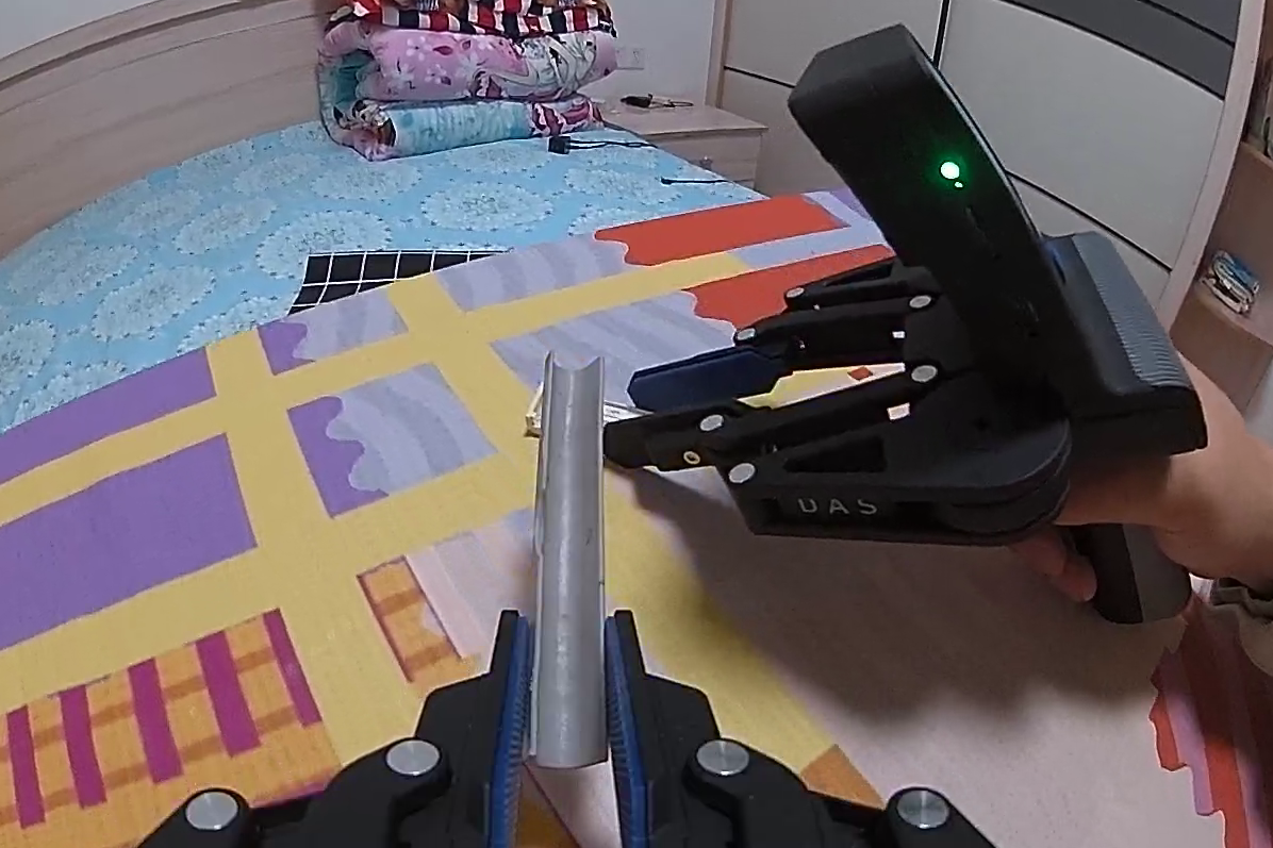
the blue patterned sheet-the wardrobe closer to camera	The blue patterned sheet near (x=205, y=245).
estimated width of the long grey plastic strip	14 millimeters.
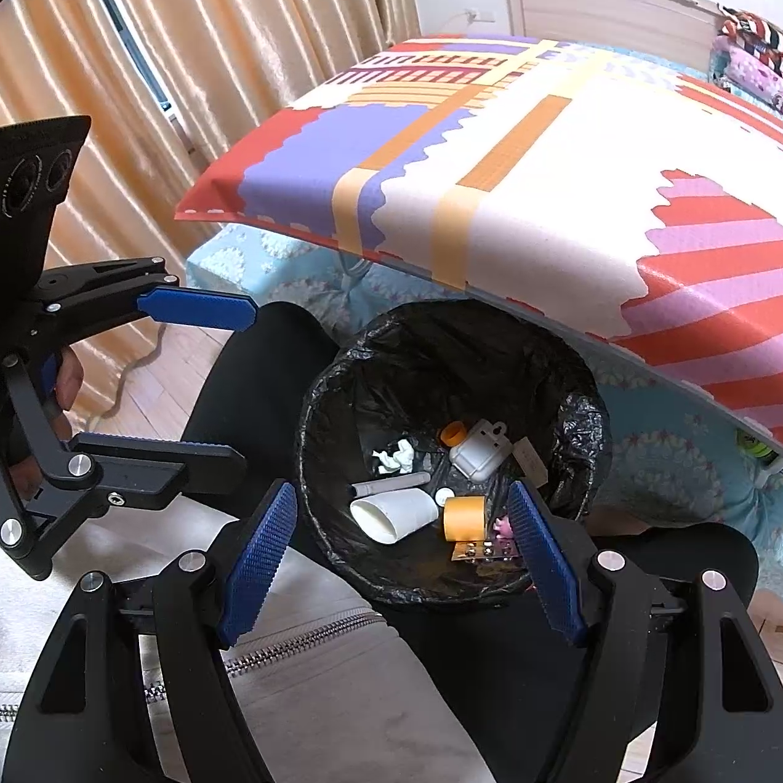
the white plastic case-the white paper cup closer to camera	The white paper cup.
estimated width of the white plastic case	69 millimeters.
